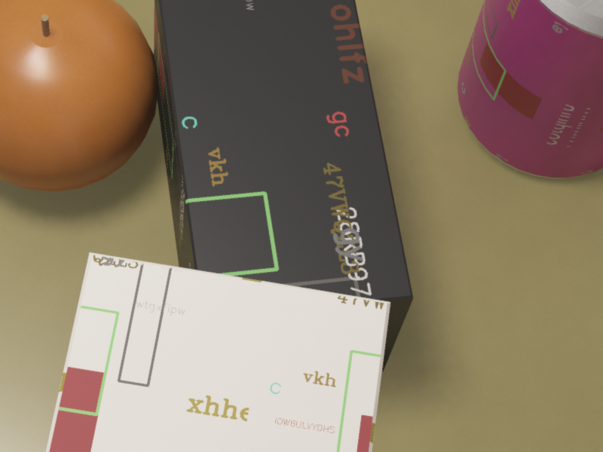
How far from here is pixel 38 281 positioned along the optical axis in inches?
22.43

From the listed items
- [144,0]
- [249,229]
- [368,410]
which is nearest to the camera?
[368,410]

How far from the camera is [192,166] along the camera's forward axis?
0.514m

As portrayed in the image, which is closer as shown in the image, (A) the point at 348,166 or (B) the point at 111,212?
(A) the point at 348,166

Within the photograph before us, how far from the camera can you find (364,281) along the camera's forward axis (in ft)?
1.647

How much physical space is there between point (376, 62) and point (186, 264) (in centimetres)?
13.7

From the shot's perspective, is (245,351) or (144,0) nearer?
(245,351)

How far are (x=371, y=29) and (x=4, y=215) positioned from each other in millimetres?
166

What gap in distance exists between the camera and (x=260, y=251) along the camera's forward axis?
1.650 feet

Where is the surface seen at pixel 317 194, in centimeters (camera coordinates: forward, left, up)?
(51.4, -0.5, 1.0)

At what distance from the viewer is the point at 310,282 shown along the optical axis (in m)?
0.500

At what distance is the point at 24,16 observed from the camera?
536mm

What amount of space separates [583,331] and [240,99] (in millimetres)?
161

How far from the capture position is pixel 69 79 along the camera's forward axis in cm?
52.9

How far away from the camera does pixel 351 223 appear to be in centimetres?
51.0

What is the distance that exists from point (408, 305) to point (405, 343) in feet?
0.222

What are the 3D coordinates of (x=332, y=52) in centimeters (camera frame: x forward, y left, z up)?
(53.7, -1.1, 6.0)
